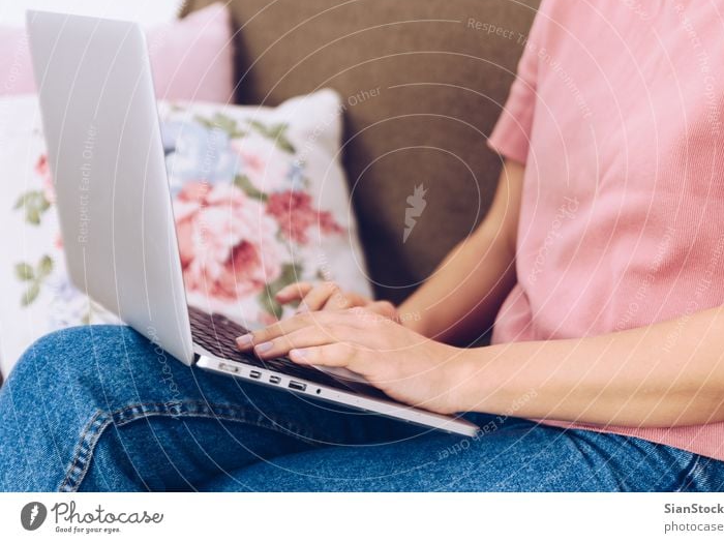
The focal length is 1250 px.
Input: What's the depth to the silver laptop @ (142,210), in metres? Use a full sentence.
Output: Seen from the camera, the silver laptop @ (142,210) lies at a depth of 0.72 metres.
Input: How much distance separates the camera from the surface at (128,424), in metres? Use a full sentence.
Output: The surface at (128,424) lies at roughly 0.76 metres from the camera.
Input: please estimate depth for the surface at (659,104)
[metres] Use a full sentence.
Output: The surface at (659,104) lies at roughly 0.80 metres from the camera.
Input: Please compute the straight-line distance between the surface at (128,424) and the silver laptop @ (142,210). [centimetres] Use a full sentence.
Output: Between the surface at (128,424) and the silver laptop @ (142,210), the distance is 13 centimetres.
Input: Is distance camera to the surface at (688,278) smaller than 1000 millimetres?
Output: Yes.
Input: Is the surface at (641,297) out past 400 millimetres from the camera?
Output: Yes.
